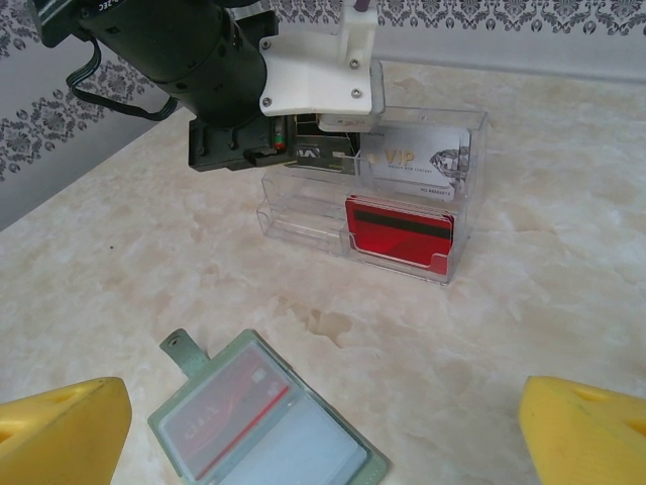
(1) How far does the TCP still need to travel forward to reach the level of the white VIP card at (416,161)? Spell it out.
Solution: Two hundred fifty-six millimetres
(2) To get my fingers lined up with the reddish credit card at (391,232), which way and how far do I move sideways? Spell it out.
Solution: Right: fifty-eight millimetres
(3) How far should the hand move laterally to line up with the white VIP card at (416,161)? Spell it out.
Solution: Right: seventy-seven millimetres
(4) What advance is still needed to bring the fingertips level with the reddish credit card at (391,232)? Spell it out.
Solution: Two hundred thirty-nine millimetres
